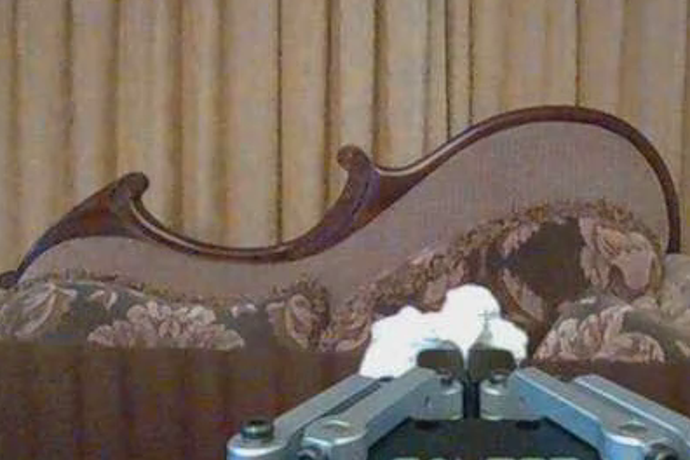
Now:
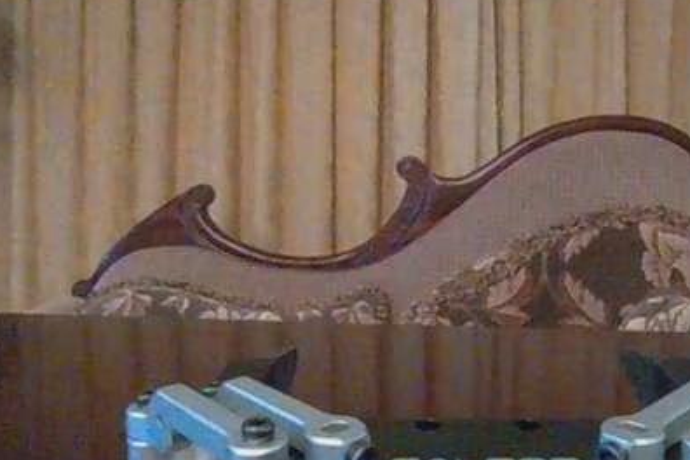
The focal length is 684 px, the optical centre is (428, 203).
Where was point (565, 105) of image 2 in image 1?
[515, 94]
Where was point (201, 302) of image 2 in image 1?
[129, 296]
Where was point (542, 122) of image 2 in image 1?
[491, 111]
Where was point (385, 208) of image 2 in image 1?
[330, 197]
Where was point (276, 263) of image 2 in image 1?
[212, 255]
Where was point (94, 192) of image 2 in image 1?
[29, 177]
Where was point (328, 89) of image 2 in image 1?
[273, 73]
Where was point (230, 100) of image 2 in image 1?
[171, 83]
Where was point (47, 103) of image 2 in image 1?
out of view
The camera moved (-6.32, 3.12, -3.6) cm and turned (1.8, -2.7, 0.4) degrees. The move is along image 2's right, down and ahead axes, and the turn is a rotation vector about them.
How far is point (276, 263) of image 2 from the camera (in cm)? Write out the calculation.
Match in image 1: (212, 255)
Lens distortion: small
Without the rotation = (212, 255) rotated by (-1.8, 2.7, -0.4) degrees = (247, 277)
Disparity in x = 247 - 276 = -29 px
Pixels from centre = 247 - 428 = -181 px
Depth = (focal length * move right - pixels from centre * move ahead) / disparity = (684 * (-6.32) - (-181) * (-3.6)) / (-29) = (-4322.88 - 651.6) / (-29) = -4974.48 / (-29) = 171.5 cm
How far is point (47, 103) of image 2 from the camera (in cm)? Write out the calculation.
Match in image 1: out of view, so can't triangulate
Depth by eye ≈ 232.6 cm
